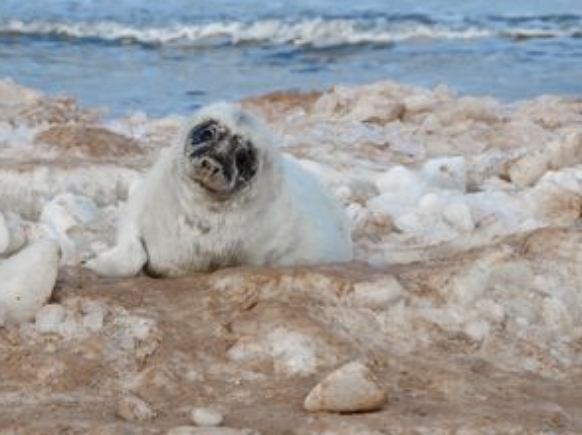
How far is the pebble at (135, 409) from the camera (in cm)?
352.5
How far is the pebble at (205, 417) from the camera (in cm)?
345.7
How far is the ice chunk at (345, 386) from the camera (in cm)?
352.3
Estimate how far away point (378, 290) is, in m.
4.20
